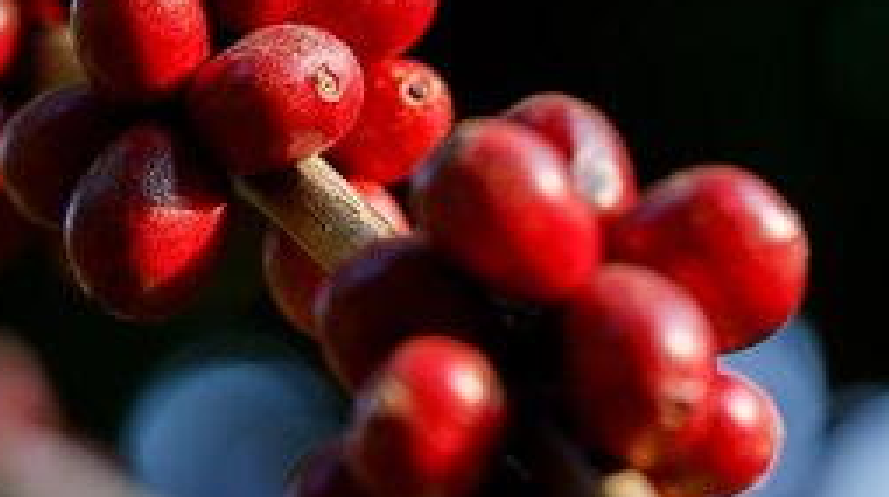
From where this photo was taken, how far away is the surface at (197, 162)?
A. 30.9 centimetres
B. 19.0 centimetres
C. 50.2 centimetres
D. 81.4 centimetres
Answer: A. 30.9 centimetres
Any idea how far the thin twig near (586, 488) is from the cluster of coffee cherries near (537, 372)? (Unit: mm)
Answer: 14 millimetres
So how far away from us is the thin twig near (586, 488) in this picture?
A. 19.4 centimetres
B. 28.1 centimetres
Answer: B. 28.1 centimetres
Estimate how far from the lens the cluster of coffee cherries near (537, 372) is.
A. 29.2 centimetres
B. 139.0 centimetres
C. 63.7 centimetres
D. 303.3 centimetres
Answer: A. 29.2 centimetres
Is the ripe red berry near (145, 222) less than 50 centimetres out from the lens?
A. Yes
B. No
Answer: A. Yes
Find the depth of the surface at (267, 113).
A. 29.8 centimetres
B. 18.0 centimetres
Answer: A. 29.8 centimetres
